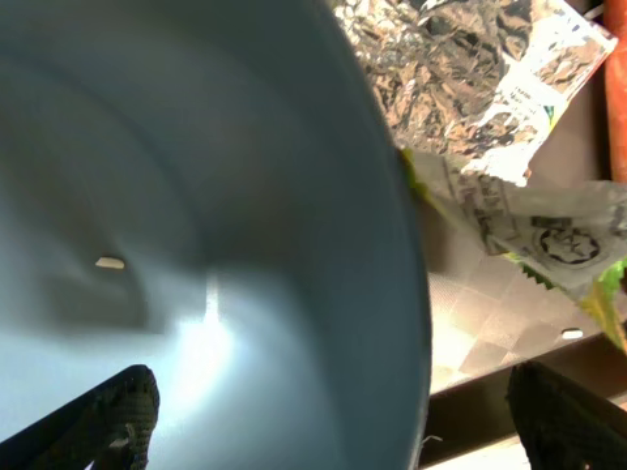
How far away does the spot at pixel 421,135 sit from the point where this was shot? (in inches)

3.9 inches

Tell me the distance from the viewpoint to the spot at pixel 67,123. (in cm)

9.1 centimeters

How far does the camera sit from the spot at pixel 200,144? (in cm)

8.9 centimeters

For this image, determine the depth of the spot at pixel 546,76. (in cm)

9.1 centimeters

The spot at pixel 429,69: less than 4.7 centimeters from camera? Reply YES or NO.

NO

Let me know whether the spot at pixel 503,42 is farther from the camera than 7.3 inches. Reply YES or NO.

NO

